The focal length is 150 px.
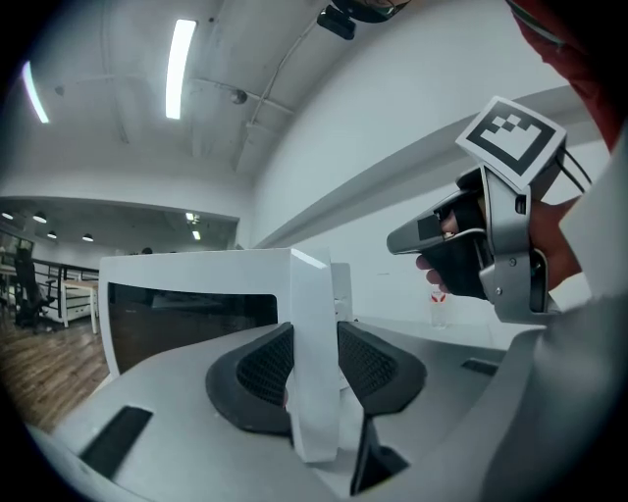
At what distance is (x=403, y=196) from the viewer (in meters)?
0.652

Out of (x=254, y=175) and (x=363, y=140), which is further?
(x=254, y=175)

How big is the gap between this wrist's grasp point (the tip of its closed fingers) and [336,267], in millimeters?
145

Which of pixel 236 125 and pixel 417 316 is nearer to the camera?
pixel 417 316

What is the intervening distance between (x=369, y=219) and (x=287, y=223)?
762mm

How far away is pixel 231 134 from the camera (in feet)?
6.069

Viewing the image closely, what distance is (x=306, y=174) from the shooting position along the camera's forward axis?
111.1 centimetres

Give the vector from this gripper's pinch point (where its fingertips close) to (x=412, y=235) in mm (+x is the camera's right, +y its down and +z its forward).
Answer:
(87, -67, 20)

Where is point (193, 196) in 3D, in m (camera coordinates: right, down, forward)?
(-2.090, -0.922, 2.050)

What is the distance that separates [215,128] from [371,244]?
9.179ft

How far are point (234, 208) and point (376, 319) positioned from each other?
277.0 cm

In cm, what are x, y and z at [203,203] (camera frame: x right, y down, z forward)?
(-192.9, -80.7, 214.6)

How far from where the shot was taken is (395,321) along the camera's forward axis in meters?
0.621

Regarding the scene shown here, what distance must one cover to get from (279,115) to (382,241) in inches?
83.96

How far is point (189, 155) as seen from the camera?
2012 millimetres

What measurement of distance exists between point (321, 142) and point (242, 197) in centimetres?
216.6

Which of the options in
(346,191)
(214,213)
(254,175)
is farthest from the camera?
(254,175)

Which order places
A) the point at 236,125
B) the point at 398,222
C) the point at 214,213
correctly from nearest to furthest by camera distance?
1. the point at 398,222
2. the point at 236,125
3. the point at 214,213

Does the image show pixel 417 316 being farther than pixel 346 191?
No

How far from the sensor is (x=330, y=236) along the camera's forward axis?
3.500 ft

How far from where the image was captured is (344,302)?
0.795ft

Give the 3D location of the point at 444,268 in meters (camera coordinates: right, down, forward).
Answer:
(0.135, 0.019, 0.126)

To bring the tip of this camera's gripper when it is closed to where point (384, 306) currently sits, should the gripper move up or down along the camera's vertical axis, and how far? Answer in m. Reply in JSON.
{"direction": "down", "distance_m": 0.235}

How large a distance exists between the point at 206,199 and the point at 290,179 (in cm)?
188.9

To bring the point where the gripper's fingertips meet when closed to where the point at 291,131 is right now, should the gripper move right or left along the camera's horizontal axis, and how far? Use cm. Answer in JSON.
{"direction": "left", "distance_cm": 29.0}

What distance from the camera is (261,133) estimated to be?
1.830m

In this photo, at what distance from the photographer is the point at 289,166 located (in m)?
1.394
